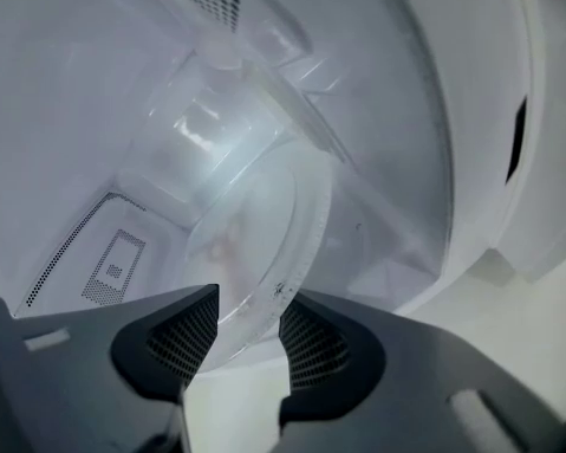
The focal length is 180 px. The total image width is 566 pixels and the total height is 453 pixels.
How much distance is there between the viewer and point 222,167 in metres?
0.28

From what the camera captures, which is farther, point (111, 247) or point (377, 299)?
point (111, 247)

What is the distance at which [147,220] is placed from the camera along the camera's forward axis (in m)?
0.27

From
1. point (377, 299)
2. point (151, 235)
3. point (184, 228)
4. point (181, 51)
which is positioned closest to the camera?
point (377, 299)

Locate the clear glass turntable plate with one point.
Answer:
(249, 215)

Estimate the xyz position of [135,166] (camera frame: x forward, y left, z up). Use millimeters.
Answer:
(225, 244, 97)

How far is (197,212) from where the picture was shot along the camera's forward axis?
310mm

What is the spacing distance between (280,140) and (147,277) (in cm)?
29.6

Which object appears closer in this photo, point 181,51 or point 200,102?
point 181,51

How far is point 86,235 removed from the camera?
159 mm

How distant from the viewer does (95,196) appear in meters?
0.18

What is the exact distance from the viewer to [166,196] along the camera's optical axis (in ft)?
0.92

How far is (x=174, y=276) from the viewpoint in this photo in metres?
0.25

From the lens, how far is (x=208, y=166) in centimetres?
27.4

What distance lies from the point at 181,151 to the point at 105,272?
0.718 feet

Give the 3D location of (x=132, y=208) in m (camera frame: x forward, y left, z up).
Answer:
(0.245, 0.261, 0.026)

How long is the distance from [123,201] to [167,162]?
107mm

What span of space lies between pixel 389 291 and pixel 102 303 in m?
0.29
